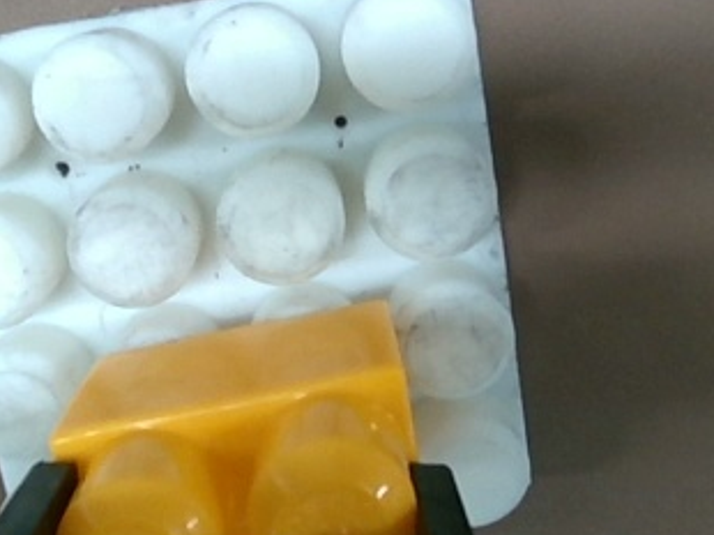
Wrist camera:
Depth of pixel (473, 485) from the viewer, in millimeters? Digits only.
209

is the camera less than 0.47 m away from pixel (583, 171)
Yes.

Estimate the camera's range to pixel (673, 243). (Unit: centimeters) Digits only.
21.4

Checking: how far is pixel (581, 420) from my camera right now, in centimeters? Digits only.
22.8

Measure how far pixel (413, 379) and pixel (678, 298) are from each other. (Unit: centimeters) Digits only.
6.8

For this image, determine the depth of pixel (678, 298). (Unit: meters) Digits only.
0.219

